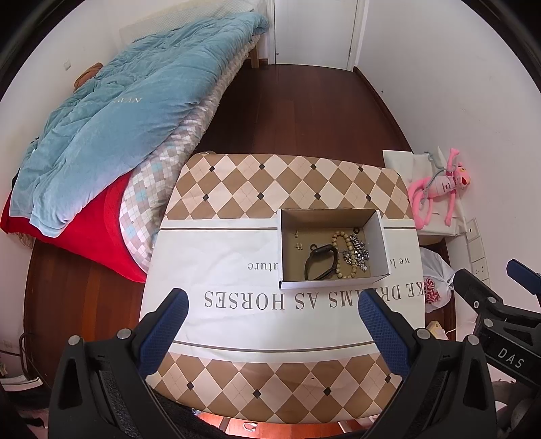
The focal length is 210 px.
Q: Is it the case that the point at x=381, y=260 is closer to the camera than the point at x=122, y=199? Answer in JSON.
A: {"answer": true}
Q: How much is the distance from the point at x=223, y=280 to the point at x=381, y=260 in meters? Answer in JSON.
A: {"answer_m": 0.285}
Q: How far into the scene is the point at x=223, y=280, counting from the camera in meters? Answer in JSON.
A: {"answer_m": 0.366}
Q: what is distance between the point at x=262, y=225 and the point at x=372, y=379
Measure in meters. Answer in JSON.
A: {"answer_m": 0.376}
Q: Work out how far the point at x=262, y=225 is from the camera's viewpoint. Measure in meters. Answer in JSON.
A: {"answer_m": 0.413}
Q: How far off is the point at x=372, y=379 from whoever took this picture in meters? Answer in JSON.
A: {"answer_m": 0.275}
